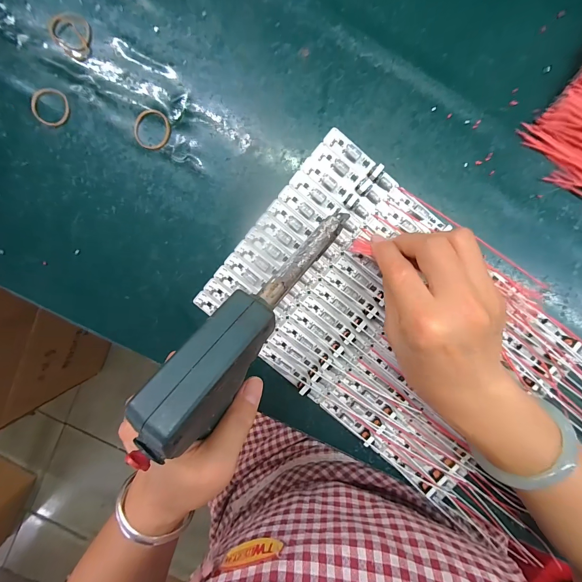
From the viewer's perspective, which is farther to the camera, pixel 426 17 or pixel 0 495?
pixel 0 495

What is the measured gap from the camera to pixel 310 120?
0.818ft

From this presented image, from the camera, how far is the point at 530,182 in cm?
25.4

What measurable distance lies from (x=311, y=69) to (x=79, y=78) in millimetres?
195

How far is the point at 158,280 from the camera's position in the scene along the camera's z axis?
0.891 feet

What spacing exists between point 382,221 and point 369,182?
35 millimetres

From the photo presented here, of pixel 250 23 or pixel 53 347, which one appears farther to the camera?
pixel 53 347

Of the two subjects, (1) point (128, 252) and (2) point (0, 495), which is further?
(2) point (0, 495)

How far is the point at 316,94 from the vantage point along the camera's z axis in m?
0.25

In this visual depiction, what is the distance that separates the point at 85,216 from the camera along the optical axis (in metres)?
0.26

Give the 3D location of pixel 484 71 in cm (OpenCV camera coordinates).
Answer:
(15.7, -17.8, 24.1)

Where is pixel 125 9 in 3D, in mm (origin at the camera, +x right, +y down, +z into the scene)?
(-136, -232, 245)

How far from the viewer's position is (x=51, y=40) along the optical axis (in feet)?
0.82

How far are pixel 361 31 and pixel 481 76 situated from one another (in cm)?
10.4

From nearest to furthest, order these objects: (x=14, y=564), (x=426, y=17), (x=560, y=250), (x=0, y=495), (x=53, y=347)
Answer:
(x=426, y=17)
(x=560, y=250)
(x=53, y=347)
(x=0, y=495)
(x=14, y=564)

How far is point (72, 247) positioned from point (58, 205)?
0.123ft

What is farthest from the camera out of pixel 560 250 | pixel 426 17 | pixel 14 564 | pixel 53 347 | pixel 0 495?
pixel 14 564

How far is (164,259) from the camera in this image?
26.9cm

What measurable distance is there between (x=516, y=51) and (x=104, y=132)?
346mm

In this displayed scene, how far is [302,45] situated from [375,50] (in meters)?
0.06

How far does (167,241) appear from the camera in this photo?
26.8cm

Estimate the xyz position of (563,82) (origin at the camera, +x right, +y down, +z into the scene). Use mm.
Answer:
(218, -167, 238)

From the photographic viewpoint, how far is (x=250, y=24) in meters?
0.24
